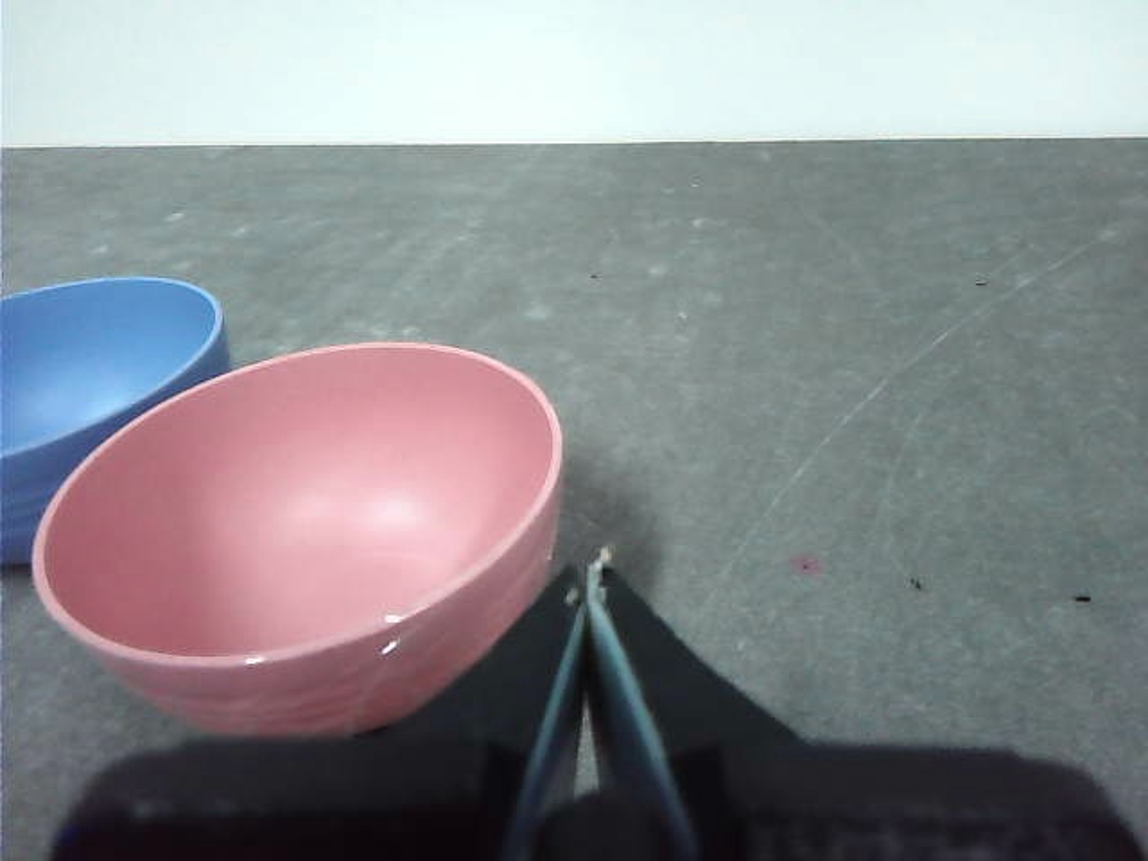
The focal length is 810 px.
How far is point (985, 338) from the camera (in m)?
0.420
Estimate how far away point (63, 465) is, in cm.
27.1
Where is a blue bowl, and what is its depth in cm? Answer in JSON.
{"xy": [90, 384], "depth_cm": 38.2}
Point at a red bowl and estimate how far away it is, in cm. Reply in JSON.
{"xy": [307, 540], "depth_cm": 28.6}
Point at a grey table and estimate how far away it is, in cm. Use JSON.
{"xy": [808, 323], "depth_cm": 44.7}
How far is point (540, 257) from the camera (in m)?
0.550
